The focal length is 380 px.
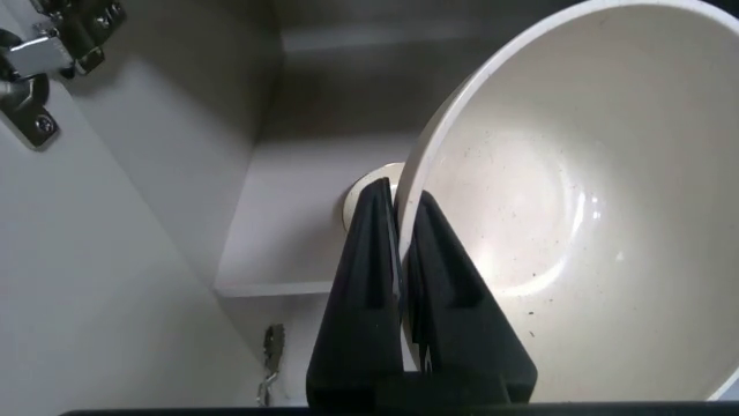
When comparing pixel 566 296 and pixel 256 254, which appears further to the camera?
pixel 256 254

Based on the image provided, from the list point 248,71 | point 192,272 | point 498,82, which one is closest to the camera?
point 498,82

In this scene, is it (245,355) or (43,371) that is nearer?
(43,371)

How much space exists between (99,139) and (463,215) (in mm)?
209

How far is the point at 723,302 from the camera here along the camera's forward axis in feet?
0.461

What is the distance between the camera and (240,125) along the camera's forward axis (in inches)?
16.83

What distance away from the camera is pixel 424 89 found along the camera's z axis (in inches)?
20.65

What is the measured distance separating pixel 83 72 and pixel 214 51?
7.28 inches

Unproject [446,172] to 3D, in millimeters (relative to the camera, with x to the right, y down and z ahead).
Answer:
(30, -16, 148)

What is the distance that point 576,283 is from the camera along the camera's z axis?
16.9 centimetres

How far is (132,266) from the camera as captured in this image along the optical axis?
239 millimetres

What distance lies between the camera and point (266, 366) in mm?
460

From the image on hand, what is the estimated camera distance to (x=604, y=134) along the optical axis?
0.159 meters

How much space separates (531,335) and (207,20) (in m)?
0.384

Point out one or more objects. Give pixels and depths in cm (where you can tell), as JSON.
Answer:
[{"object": "shelf", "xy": [299, 250], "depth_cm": 37.1}, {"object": "bowl", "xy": [554, 220], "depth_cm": 17.0}, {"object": "small pale dish", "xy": [355, 205]}]

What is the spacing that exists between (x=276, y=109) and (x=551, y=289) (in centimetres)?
43.0

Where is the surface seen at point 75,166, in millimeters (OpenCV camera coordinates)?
(-155, -24, 199)

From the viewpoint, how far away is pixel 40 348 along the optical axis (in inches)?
6.96
